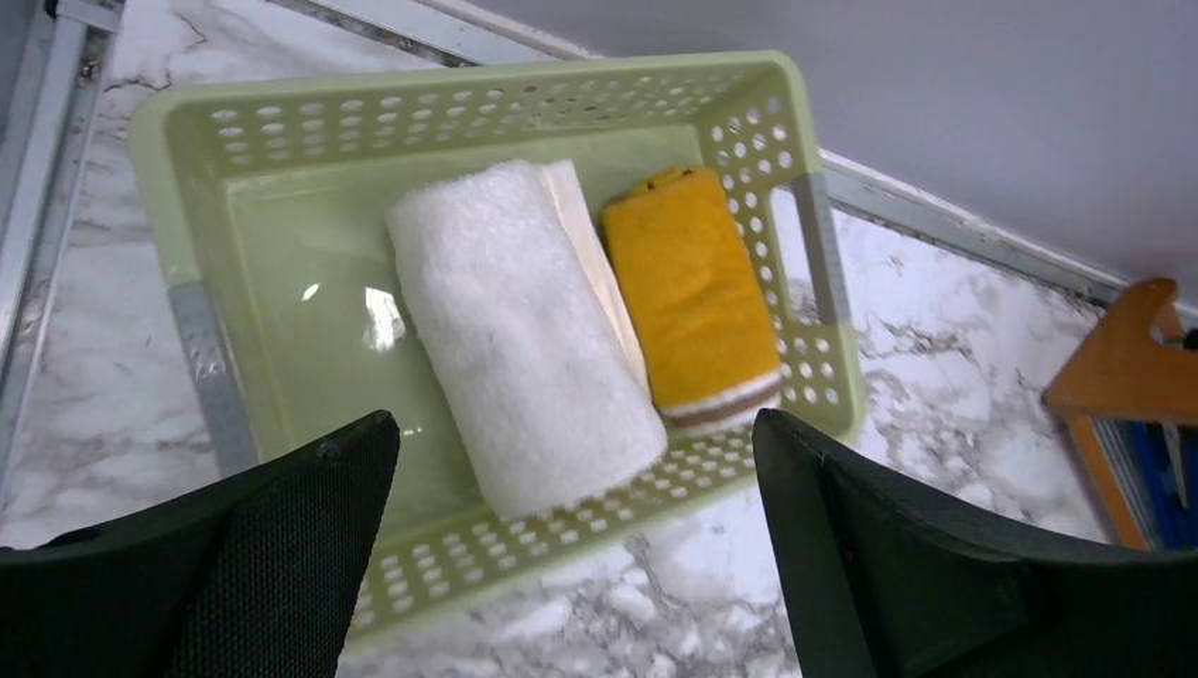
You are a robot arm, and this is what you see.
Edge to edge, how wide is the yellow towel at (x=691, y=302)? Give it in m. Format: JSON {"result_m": 0.071}
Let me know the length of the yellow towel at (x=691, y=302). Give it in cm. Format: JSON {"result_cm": 13.0}
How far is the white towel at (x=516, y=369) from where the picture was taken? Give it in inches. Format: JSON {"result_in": 10.8}
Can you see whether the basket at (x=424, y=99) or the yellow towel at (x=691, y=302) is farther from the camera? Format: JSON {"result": "yellow towel"}
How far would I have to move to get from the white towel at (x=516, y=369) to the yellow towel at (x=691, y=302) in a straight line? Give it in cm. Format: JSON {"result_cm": 10.4}
